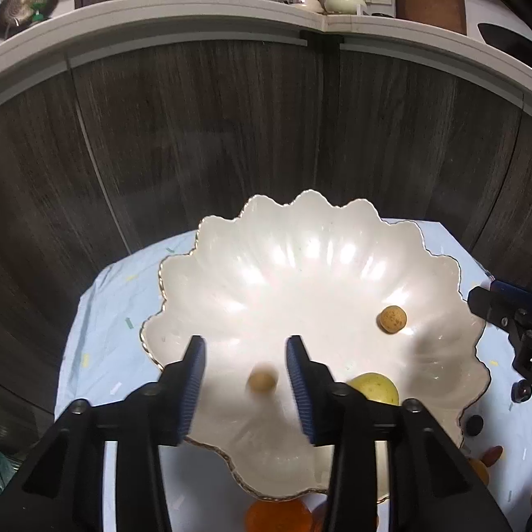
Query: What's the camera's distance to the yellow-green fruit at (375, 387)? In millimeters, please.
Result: 141 millimeters
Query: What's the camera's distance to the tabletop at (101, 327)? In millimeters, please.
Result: 235 millimeters
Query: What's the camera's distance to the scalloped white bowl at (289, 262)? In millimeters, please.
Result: 268 millimeters
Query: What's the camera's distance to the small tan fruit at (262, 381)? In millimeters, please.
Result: 177 millimeters
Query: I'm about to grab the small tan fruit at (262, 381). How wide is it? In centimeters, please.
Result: 2.3 centimeters
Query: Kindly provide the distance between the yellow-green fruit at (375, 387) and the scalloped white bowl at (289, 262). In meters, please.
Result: 0.161 meters
